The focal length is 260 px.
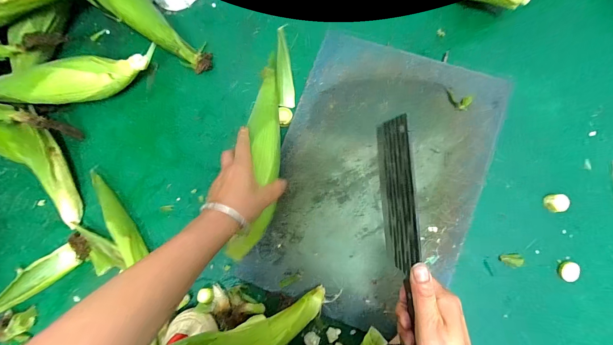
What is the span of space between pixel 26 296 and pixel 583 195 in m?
0.912

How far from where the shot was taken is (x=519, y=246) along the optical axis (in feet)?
1.303

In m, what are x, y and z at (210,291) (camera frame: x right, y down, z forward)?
(-0.154, 0.192, 0.421)

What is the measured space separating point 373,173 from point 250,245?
0.215 meters

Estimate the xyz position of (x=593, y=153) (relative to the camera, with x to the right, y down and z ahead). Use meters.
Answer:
(0.439, -0.030, 0.399)

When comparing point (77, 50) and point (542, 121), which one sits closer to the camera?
point (542, 121)

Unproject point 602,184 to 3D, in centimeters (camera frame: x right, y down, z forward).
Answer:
(44.8, 1.8, 39.5)

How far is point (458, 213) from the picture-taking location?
395 millimetres

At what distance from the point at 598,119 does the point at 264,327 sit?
1.941ft

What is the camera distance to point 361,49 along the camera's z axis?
43.7cm

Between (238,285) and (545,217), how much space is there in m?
0.489

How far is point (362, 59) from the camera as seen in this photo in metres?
0.435

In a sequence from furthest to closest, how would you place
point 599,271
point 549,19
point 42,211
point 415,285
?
point 42,211 → point 549,19 → point 599,271 → point 415,285

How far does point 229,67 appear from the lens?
466 mm

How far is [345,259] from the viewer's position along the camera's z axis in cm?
40.0

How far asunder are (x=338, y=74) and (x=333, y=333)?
40.9cm

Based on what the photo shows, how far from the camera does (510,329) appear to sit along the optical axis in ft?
1.288

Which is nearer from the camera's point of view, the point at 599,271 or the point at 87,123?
the point at 599,271

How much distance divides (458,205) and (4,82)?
0.787 m

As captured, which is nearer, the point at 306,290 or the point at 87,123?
the point at 306,290

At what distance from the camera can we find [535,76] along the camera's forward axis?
1.391ft

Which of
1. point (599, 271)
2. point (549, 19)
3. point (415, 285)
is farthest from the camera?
point (549, 19)

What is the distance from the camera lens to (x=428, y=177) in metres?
0.403
